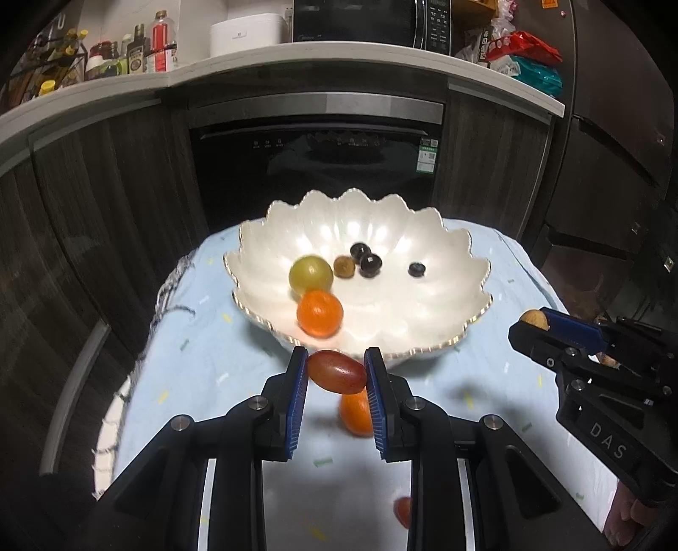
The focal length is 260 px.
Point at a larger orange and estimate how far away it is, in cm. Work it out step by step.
Position in the image: (318, 310)
Opposite edges: (297, 306), (341, 321)
Size in the image = √((341 − 297)² + (321 − 306)²) = 46 px
Physical size ≈ 4.3 cm
Depth = focal length × physical size / size in the image = 260 × 4.3 / 46 = 24.3 cm
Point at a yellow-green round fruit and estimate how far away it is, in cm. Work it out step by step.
Position in the image: (309, 274)
Opposite edges: (288, 278), (332, 270)
Size in the image = √((332 − 288)² + (278 − 270)²) = 45 px
Physical size ≈ 4.6 cm
Depth = focal length × physical size / size in the image = 260 × 4.6 / 45 = 26.6 cm
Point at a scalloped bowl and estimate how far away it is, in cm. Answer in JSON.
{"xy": [403, 314], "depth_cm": 27.4}
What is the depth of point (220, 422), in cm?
7.0
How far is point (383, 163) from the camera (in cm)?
52.9
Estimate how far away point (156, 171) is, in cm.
42.9
